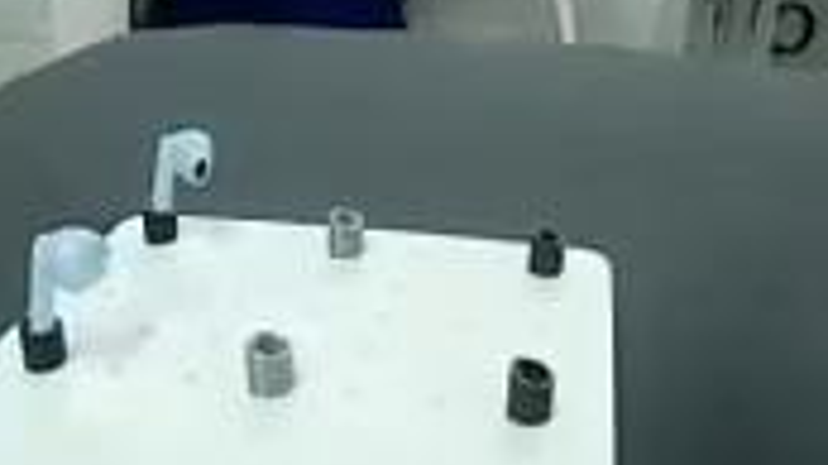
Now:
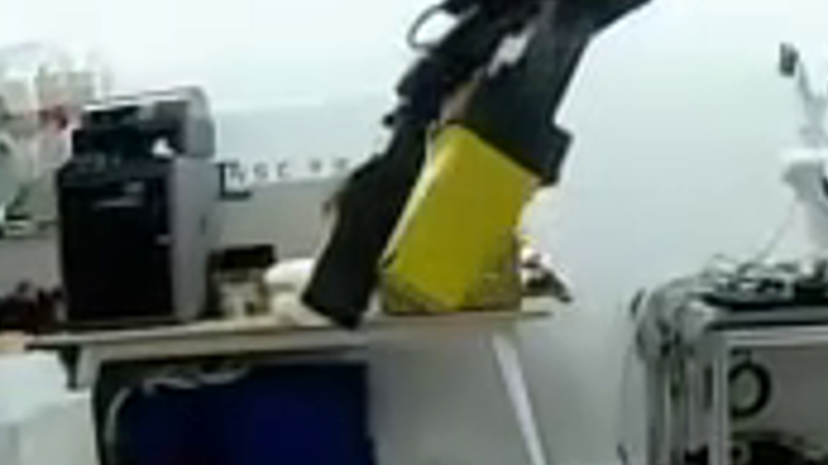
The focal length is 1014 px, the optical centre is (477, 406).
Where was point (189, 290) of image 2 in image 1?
out of view
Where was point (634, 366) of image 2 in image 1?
out of view
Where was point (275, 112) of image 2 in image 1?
out of view
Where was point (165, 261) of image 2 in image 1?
out of view
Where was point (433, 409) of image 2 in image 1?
out of view
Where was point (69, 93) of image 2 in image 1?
out of view
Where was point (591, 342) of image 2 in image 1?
out of view
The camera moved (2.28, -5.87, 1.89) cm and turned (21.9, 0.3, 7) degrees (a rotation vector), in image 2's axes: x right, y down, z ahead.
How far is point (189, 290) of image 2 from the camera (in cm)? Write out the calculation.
Match in image 1: out of view, so can't triangulate
Estimated depth ≈ 268.1 cm
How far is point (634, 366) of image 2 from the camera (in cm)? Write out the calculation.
Match in image 1: out of view, so can't triangulate
Estimated depth ≈ 310.9 cm
